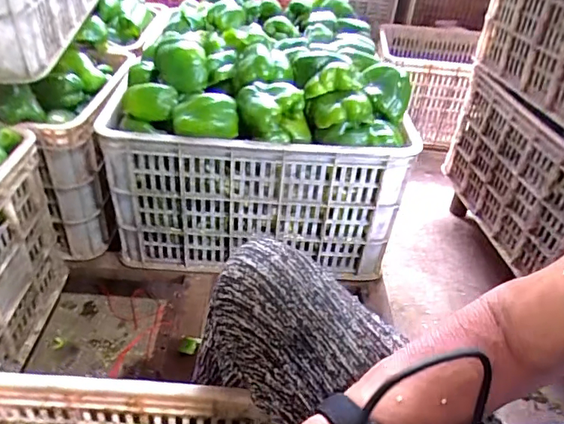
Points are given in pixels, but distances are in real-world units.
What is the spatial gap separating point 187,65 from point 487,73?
0.689 metres

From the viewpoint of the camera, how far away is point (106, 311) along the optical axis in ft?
3.002

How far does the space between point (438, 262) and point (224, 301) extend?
84.4cm

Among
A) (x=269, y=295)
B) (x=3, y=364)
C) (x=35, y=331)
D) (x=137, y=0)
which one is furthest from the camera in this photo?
(x=137, y=0)

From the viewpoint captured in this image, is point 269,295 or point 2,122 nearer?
point 269,295

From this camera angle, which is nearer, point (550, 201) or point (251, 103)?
point (251, 103)

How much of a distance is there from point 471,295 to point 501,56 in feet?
1.728

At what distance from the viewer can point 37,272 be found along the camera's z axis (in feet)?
2.372

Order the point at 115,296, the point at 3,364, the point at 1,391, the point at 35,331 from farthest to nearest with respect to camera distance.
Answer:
the point at 115,296, the point at 35,331, the point at 3,364, the point at 1,391

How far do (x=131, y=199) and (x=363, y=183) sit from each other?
1.254 ft

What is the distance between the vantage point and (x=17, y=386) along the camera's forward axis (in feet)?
1.599

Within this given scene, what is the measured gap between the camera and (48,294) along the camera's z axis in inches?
30.11

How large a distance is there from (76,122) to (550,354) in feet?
2.211

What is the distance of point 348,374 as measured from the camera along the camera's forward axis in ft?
1.206

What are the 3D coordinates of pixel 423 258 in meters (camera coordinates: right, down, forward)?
(0.340, 0.113, 1.143)

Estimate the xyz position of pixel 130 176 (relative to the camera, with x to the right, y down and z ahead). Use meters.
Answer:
(-0.244, -0.057, 0.741)

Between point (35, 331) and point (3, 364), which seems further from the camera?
point (35, 331)

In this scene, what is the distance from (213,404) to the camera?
509 millimetres

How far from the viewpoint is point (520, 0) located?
0.924 meters

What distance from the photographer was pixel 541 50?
874 mm

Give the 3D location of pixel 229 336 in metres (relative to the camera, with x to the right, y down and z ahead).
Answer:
(-0.048, 0.113, 0.421)

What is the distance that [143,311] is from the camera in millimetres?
931

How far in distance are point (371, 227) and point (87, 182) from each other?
49.0 cm
